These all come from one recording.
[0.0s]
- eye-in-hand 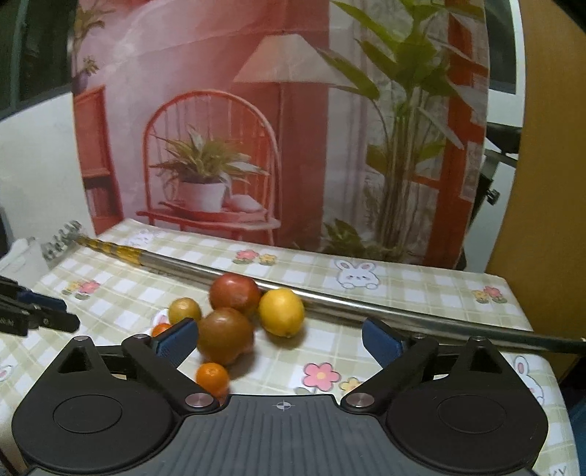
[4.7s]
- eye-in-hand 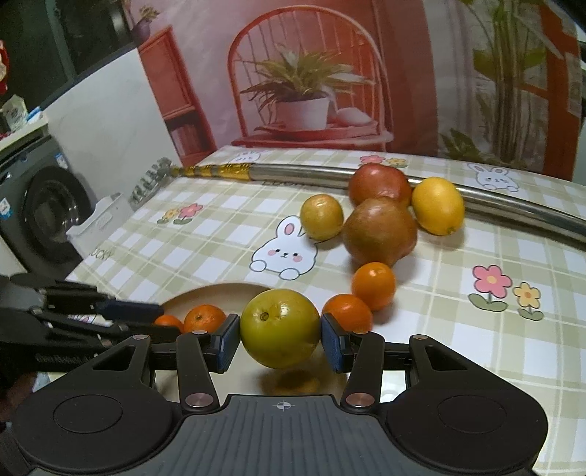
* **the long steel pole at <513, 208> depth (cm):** 22.0
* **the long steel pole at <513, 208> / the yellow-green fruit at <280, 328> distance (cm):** 29.0
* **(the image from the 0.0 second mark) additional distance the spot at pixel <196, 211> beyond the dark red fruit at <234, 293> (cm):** 43.2
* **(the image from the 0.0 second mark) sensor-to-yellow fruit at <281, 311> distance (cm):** 32.2
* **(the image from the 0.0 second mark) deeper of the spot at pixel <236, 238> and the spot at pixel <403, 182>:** spot at pixel <236, 238>
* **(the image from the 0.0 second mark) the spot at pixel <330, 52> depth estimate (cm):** 48.4
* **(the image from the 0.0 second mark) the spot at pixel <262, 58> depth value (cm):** 51.9
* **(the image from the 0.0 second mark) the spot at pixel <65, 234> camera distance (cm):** 61.9
